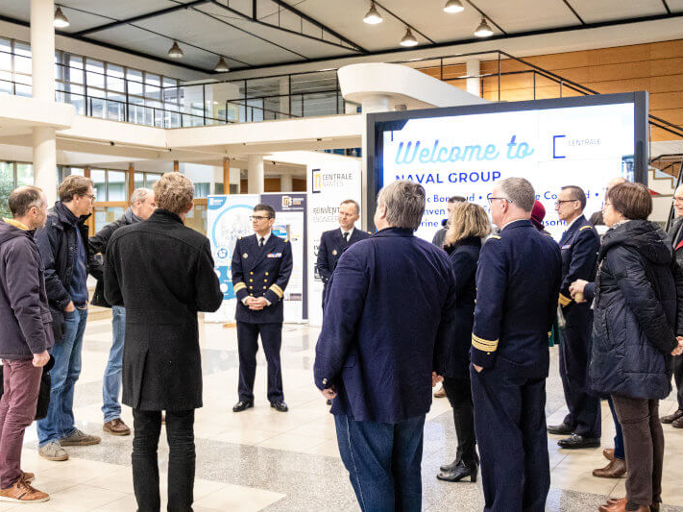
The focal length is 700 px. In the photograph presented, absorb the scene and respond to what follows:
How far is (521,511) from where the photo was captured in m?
3.05

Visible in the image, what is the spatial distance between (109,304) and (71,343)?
0.76 m

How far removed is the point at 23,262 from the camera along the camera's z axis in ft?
11.6

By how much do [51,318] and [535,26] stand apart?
55.6ft

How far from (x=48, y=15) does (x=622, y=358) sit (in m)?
13.1

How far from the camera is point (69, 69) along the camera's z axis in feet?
65.6

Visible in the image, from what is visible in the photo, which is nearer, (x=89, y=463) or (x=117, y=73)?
(x=89, y=463)

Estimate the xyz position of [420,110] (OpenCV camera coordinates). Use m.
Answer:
(0.78, -1.43, 6.95)

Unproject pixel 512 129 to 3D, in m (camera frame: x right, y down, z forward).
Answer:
(1.62, -1.20, 6.65)

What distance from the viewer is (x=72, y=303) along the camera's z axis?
426 cm

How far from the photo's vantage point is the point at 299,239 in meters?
11.1

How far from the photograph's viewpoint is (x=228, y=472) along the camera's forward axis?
4.12m

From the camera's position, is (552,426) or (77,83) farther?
(77,83)

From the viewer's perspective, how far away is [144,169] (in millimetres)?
21977

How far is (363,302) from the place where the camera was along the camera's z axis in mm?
2548

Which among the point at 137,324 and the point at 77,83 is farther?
the point at 77,83

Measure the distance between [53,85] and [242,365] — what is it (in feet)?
31.9

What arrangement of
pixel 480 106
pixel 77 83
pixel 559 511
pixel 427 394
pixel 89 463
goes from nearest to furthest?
pixel 427 394 < pixel 559 511 < pixel 89 463 < pixel 480 106 < pixel 77 83

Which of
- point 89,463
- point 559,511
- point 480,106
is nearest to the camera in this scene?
point 559,511

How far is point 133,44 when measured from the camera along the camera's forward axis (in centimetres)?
2055

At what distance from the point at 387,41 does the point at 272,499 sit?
17.8 metres

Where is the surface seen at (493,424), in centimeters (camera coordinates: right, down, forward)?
(66, 73, 305)

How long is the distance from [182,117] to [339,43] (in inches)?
203
